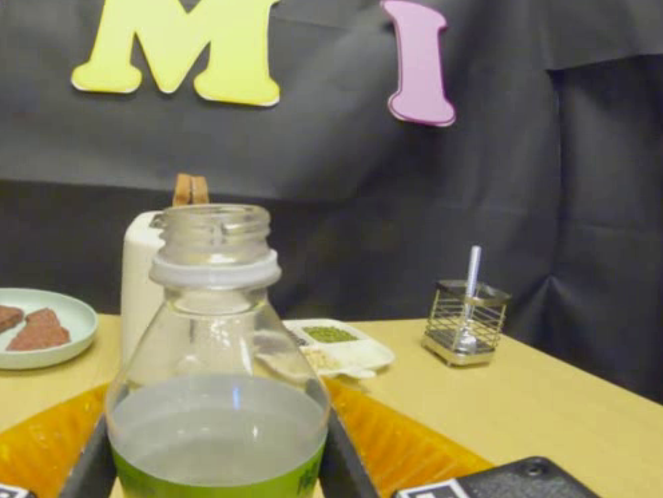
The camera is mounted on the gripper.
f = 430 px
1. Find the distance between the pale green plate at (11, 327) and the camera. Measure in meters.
0.386 m
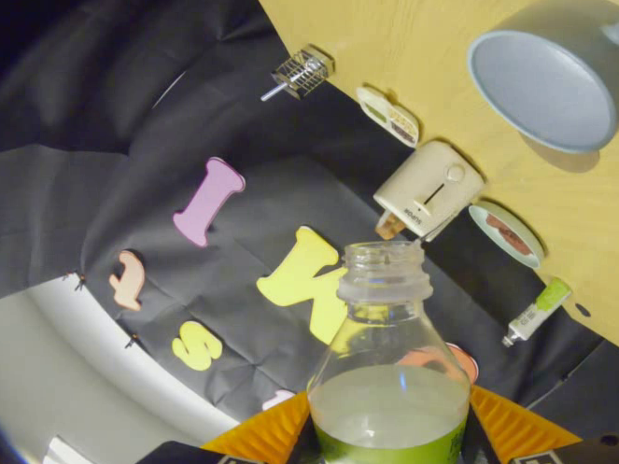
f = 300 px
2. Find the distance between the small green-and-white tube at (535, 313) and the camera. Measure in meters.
0.493 m
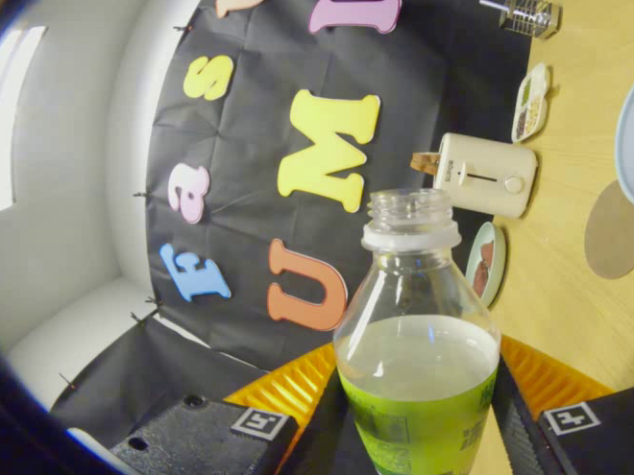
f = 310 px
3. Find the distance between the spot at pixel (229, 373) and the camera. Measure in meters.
1.014 m
